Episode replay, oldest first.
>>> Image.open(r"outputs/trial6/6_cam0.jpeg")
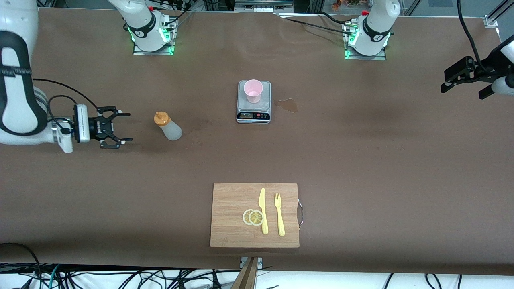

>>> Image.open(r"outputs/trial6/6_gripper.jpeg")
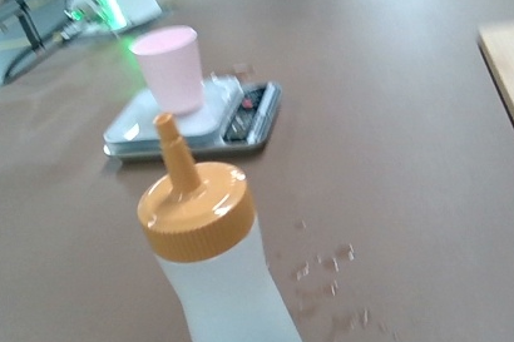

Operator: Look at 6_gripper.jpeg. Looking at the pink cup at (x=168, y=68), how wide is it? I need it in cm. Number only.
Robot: 6
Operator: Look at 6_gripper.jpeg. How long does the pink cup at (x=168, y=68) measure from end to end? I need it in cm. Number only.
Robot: 11
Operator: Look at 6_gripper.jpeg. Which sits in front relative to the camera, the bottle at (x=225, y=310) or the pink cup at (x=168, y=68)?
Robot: bottle
